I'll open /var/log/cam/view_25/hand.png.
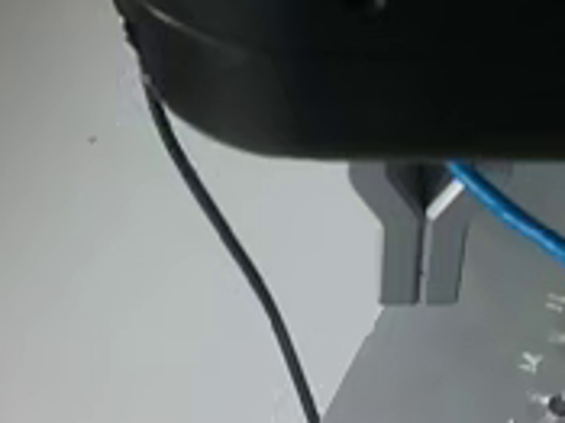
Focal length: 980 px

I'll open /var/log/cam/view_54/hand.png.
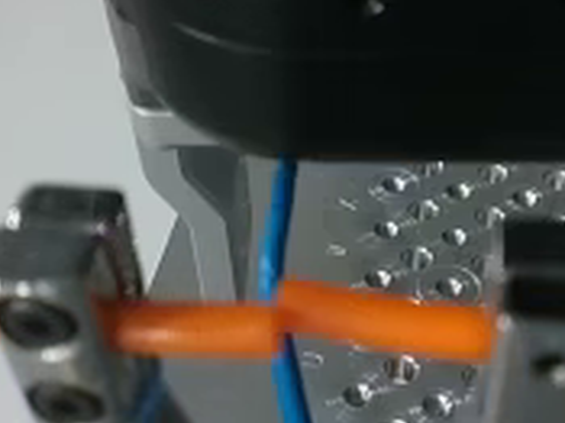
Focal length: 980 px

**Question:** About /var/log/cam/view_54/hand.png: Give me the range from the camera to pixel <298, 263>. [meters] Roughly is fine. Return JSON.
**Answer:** {"answer_m": 0.3}

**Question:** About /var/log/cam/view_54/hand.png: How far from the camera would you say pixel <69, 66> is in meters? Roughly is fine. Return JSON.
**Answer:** {"answer_m": 1.5}

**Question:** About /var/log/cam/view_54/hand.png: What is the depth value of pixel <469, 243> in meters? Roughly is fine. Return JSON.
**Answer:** {"answer_m": 0.3}

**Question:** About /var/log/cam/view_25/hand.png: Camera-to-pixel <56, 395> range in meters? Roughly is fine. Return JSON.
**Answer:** {"answer_m": 1.2}

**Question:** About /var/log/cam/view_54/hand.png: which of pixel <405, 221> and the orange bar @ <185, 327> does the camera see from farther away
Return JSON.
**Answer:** {"answer": "pixel <405, 221>"}

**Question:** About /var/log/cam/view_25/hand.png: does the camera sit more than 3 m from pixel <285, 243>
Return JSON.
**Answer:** {"answer": false}

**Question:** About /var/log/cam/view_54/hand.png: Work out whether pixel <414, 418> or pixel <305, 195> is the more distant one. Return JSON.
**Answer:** {"answer": "pixel <305, 195>"}

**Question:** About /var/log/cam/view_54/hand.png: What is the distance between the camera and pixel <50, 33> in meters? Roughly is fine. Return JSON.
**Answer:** {"answer_m": 1.6}

